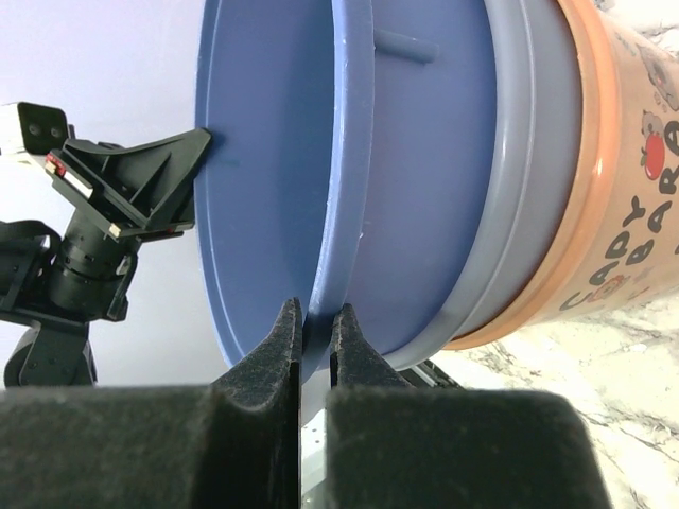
Which direction, left or right, aligns the end effector with the grey bucket located at <520, 191>? -> right
Is the gripper going to be short of the grey bucket located at <520, 191> even after moving 2.3 centimeters in the direction it points? Yes or no? -> yes
